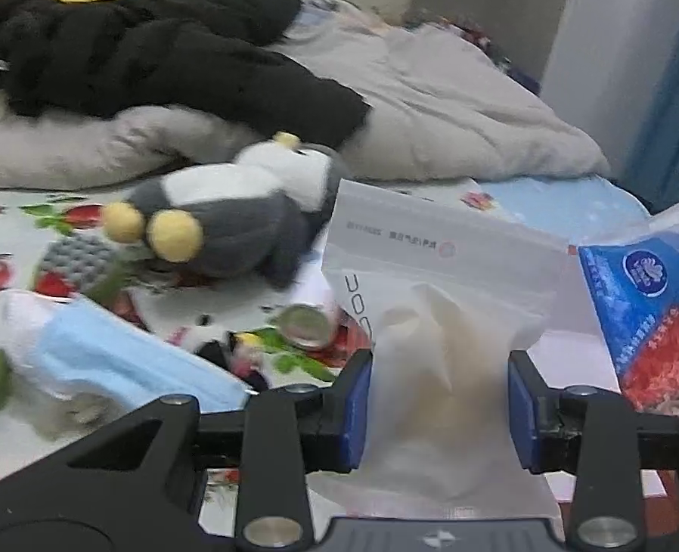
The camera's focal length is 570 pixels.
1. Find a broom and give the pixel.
This image doesn't seem to have a broom in it.
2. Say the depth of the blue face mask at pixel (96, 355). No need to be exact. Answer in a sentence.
Seen from the camera, the blue face mask at pixel (96, 355) lies at a depth of 0.43 m.
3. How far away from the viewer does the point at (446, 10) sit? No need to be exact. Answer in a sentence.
The range from the camera to the point at (446, 10) is 2.15 m.
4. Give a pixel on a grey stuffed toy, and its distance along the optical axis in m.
(217, 219), 0.55 m
